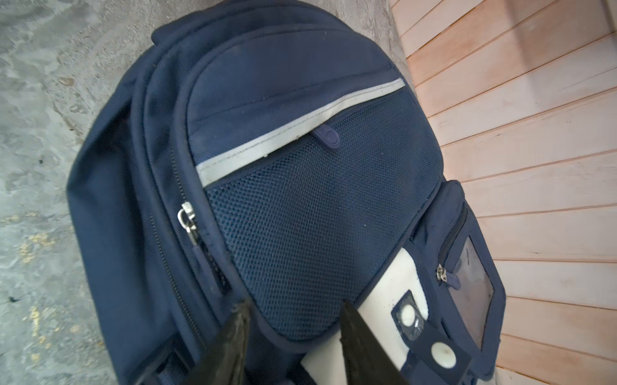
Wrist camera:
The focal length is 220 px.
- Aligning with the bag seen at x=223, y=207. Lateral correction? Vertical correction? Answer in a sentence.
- That's 3 cm to the left and 4 cm up.
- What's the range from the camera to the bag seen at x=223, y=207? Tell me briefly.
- Roughly 10 cm from the viewpoint.
